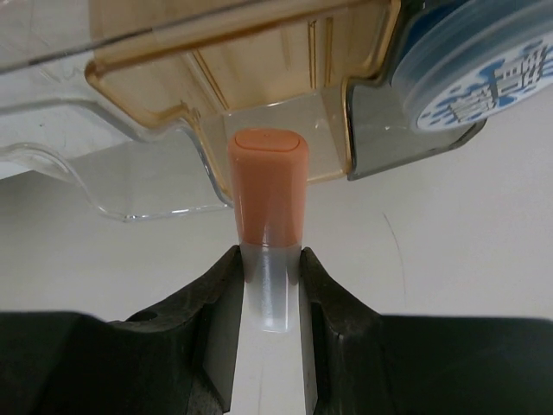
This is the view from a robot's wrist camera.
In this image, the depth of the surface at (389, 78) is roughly 11.0 cm.
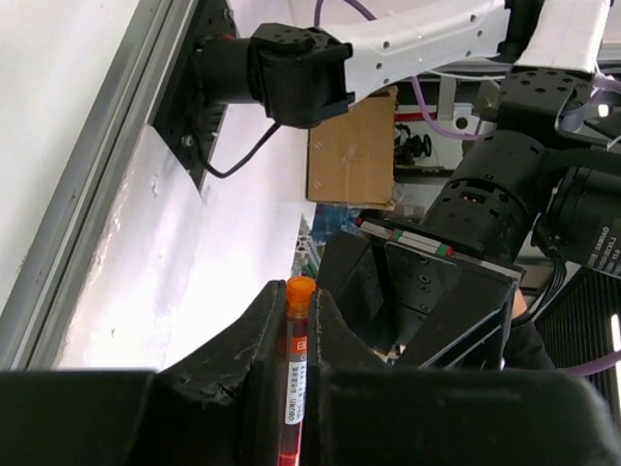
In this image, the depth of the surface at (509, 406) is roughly 3.2 cm.
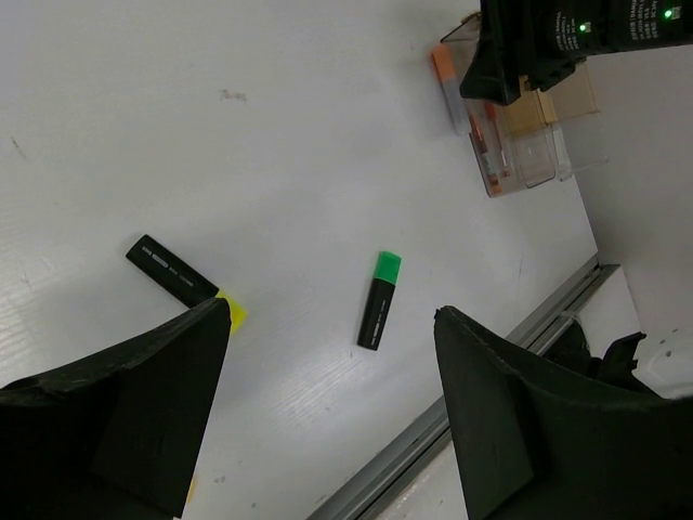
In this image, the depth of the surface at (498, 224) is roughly 59.6 cm.
